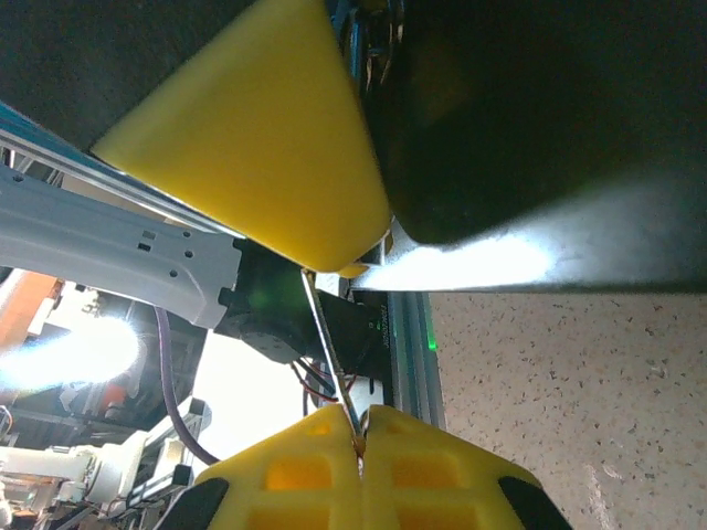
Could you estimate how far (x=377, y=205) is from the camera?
0.07 metres

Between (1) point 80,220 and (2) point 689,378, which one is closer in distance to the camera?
(2) point 689,378

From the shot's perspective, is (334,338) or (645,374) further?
(334,338)

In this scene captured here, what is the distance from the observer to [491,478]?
6.3cm

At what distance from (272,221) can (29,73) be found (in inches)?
1.26

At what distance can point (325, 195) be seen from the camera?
61 mm

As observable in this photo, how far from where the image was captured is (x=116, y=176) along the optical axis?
631 millimetres

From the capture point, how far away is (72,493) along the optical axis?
85.2cm

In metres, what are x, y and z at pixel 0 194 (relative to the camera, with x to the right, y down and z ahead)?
(-0.226, -0.048, 0.272)

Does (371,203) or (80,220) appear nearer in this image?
(371,203)

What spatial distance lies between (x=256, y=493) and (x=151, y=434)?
0.96 meters

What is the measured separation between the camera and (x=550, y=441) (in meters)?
0.24

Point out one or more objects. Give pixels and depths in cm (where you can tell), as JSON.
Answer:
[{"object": "key", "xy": [329, 354]}, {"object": "smooth yellow wedge", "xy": [254, 144], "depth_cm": 5.4}]

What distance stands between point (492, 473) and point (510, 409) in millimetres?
224

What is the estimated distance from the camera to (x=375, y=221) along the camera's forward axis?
6.6cm

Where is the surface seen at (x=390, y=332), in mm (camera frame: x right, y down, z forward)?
(32, 58, 397)

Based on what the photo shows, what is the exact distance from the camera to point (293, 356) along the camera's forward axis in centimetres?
36.6

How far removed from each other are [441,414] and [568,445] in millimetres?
98
